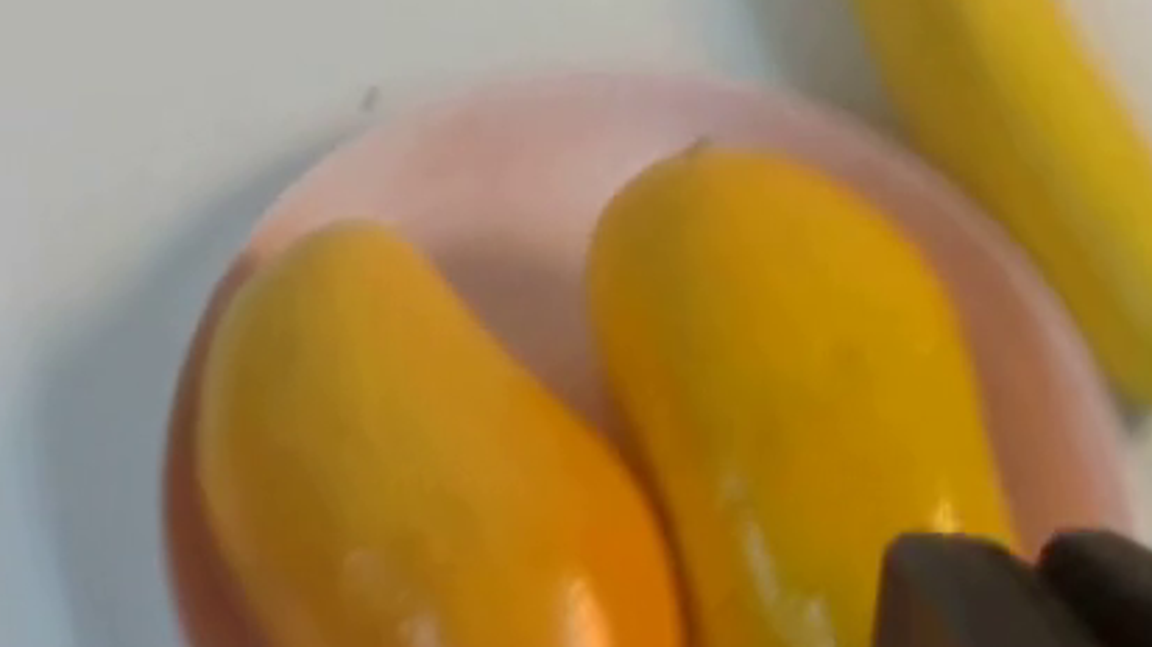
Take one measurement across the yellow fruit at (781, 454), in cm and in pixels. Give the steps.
Real size ~ 5.8 cm
Opposite edges: (658, 498), (976, 385)
Size in pixels = sqrt((976 - 658)**2 + (498 - 385)**2) = 337 px
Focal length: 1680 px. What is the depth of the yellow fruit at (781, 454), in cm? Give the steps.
Depth = focal length * real size / size in pixels = 1680 * 5.8 / 337 = 28.9 cm
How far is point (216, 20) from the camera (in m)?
0.38
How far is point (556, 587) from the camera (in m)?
0.26
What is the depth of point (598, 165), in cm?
36.0
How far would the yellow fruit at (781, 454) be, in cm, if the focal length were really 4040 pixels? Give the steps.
Depth = focal length * real size / size in pixels = 4040 * 5.8 / 337 = 69.5 cm
